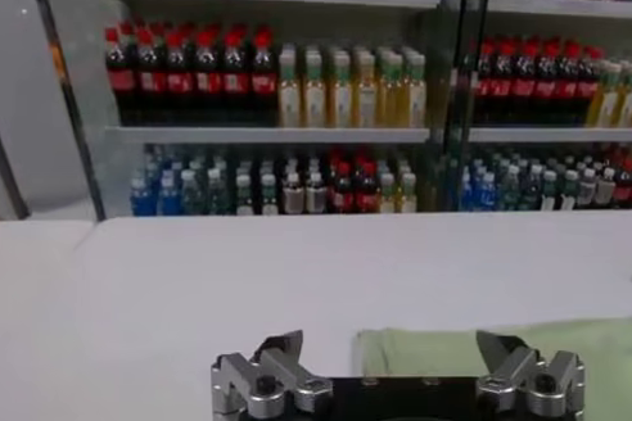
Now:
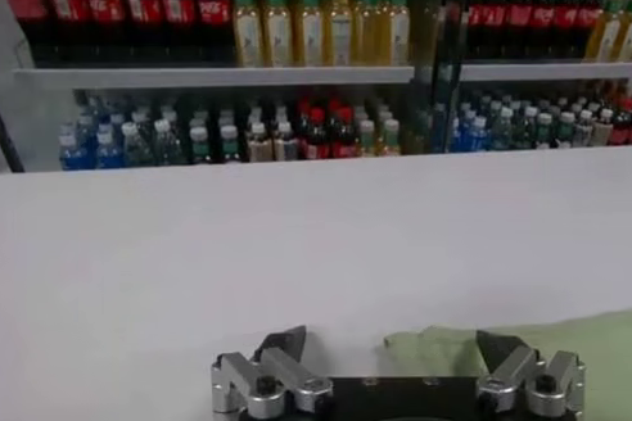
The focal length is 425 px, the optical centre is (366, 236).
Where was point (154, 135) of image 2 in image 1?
[207, 181]
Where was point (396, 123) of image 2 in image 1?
[413, 177]
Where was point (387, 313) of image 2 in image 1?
[360, 317]
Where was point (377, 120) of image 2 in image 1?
[396, 173]
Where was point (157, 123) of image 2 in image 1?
[210, 171]
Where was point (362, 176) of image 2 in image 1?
[361, 226]
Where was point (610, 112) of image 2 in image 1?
[613, 171]
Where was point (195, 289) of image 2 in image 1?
[241, 296]
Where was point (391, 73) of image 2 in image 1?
[409, 134]
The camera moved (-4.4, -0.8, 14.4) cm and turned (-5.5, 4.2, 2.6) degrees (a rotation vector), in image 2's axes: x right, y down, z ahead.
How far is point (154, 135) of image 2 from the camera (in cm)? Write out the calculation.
Match in image 1: (207, 181)
Lens distortion: small
Without the rotation = (207, 181) rotated by (5.5, -4.2, -2.6) degrees = (164, 145)
Disparity in x = 164 - 154 = 10 px
Pixels from centre = 164 - 366 = -202 px
Depth = (focal length * move right - pixels from centre * move ahead) / disparity = (425 * (-4.4) - (-202) * 14.4) / 10 = (-1870 - (-2908.8)) / 10 = 1038.8 / 10 = 103.9 cm
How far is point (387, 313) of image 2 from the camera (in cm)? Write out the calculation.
Match in image 1: (360, 317)
Lens distortion: small
Without the rotation = (360, 317) rotated by (5.5, -4.2, -2.6) degrees = (332, 276)
Disparity in x = 332 - 387 = -55 px
Pixels from centre = 332 - 366 = -34 px
Depth = (focal length * move right - pixels from centre * move ahead) / disparity = (425 * (-4.4) - (-34) * 14.4) / (-55) = (-1870 - (-489.6)) / (-55) = -1380.4 / (-55) = 25.1 cm
